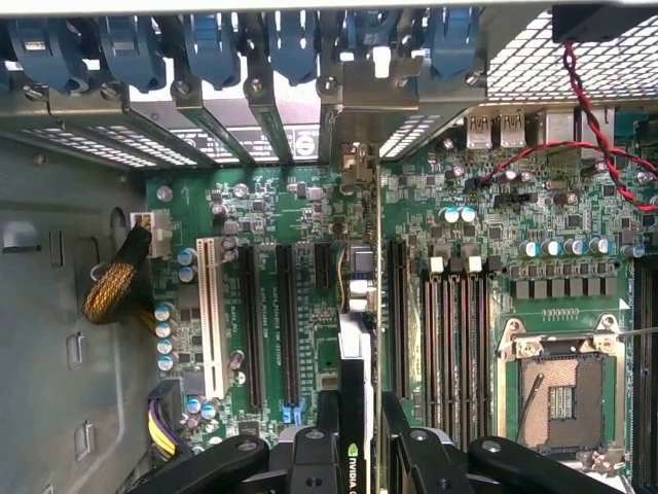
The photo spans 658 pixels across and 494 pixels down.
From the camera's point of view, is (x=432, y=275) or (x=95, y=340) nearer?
(x=95, y=340)

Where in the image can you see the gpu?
(354, 361)

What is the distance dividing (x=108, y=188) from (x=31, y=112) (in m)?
0.090

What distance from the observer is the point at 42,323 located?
0.147 m

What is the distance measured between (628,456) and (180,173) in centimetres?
30.8

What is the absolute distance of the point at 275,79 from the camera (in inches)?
4.39

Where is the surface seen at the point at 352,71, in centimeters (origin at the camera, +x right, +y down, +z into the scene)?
(0.7, -5.0, 11.2)

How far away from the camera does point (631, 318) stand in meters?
0.234

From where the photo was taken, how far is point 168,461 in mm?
179

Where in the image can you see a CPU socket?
(561, 386)

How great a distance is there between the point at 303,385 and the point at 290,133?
14.2 centimetres

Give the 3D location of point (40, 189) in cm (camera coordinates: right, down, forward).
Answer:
(-10.6, -2.3, 14.7)

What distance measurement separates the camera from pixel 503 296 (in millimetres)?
230

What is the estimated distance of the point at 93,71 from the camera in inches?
4.24

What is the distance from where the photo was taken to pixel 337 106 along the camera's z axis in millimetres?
116

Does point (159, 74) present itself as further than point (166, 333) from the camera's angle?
No

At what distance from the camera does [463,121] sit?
7.92 inches

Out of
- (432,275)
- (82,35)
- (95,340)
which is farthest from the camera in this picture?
(432,275)

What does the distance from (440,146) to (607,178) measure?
10.1cm
